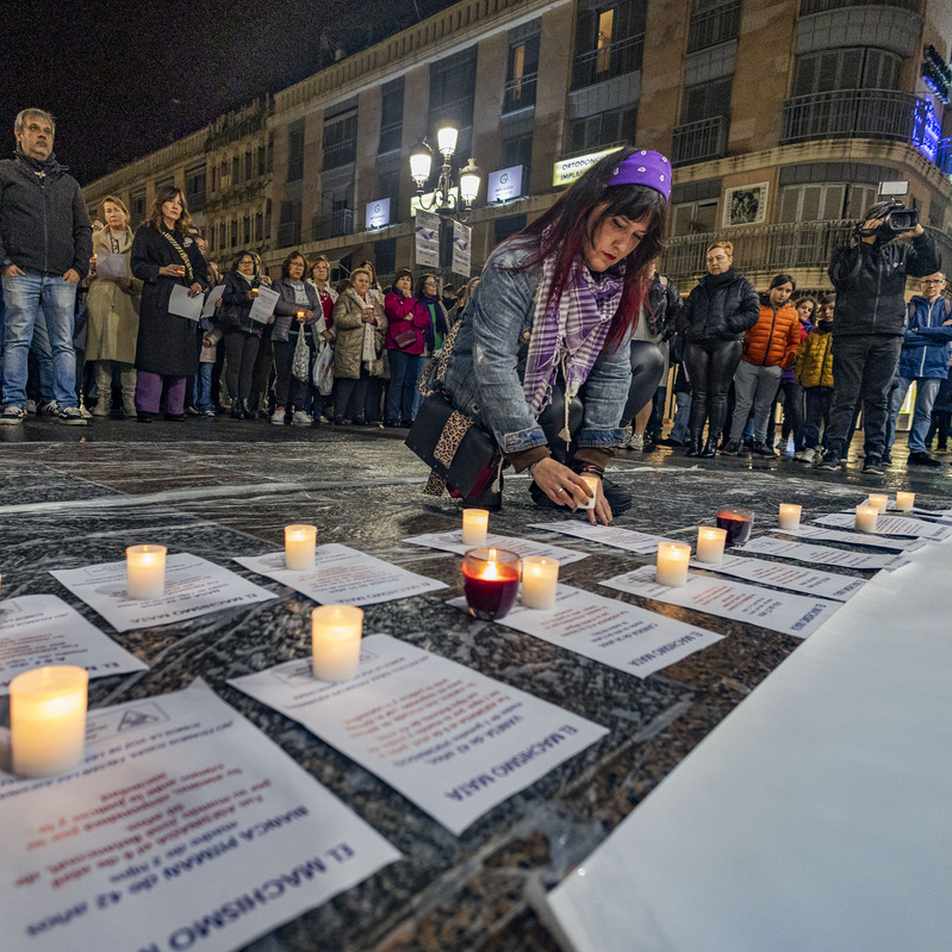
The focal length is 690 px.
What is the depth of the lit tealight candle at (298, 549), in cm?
156.5
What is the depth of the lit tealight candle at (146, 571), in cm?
131.4
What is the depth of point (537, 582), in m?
1.363
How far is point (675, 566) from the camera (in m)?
1.586
